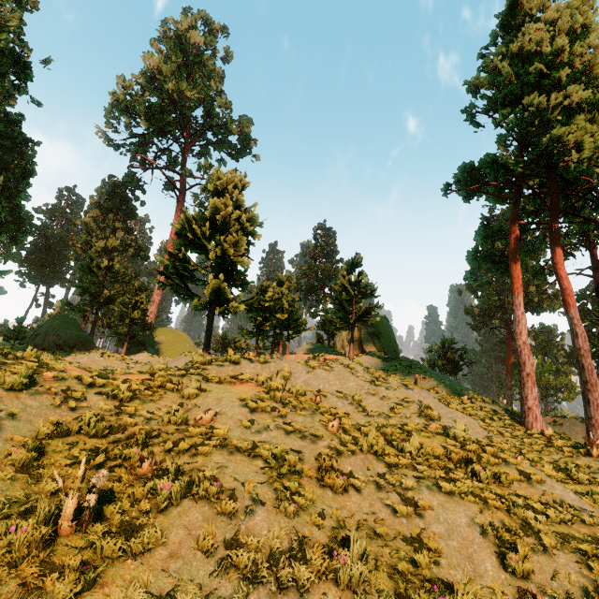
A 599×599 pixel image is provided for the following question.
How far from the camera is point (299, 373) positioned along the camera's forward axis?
11469 mm

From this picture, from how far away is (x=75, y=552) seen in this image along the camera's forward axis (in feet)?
11.0

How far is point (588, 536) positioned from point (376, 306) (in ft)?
38.8

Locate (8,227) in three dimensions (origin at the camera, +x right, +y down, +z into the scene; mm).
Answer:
(-28594, -7045, 29469)

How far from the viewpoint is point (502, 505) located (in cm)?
574

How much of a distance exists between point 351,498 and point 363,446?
4.31 ft

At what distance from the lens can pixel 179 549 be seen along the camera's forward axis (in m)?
3.70

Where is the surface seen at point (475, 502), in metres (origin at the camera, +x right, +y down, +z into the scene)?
(3.37, 3.87, 5.71)

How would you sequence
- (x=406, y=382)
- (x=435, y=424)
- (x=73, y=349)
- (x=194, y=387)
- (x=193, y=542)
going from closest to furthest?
1. (x=193, y=542)
2. (x=194, y=387)
3. (x=435, y=424)
4. (x=406, y=382)
5. (x=73, y=349)

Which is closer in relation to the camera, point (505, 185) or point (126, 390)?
point (126, 390)

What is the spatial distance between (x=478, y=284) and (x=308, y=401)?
53.9 m

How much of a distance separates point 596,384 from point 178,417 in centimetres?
1636

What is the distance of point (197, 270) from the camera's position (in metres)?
15.2

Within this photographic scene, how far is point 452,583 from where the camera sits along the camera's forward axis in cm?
404

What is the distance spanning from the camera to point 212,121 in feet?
151

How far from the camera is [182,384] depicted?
26.9 ft

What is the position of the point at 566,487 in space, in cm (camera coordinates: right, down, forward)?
(730, 513, 818)

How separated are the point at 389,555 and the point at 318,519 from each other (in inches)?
43.9

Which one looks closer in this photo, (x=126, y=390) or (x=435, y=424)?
(x=126, y=390)

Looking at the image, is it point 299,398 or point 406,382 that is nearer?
point 299,398

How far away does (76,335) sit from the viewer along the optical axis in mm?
31219

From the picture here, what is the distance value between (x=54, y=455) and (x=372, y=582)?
511cm

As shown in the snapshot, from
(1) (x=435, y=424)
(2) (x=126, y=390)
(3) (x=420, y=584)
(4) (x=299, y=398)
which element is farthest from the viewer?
(1) (x=435, y=424)
